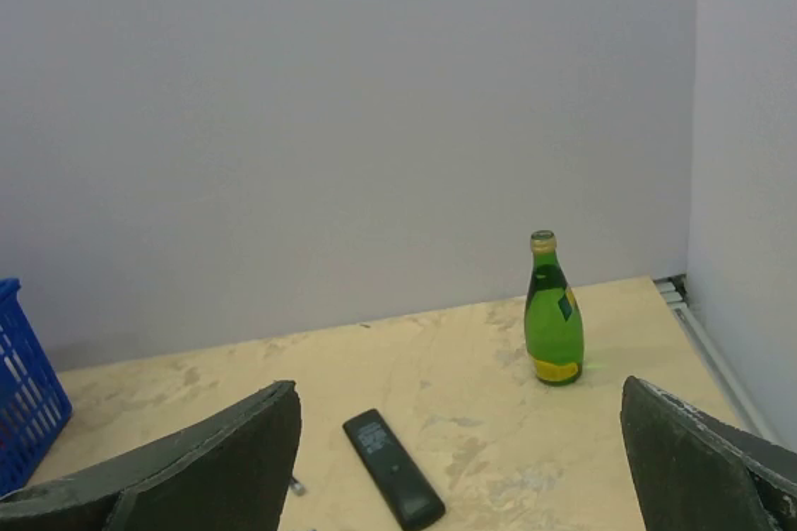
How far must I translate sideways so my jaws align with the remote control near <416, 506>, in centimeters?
left: 4.4 cm
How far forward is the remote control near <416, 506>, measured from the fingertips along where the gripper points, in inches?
approximately 4.9 in
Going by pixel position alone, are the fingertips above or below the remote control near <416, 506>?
above
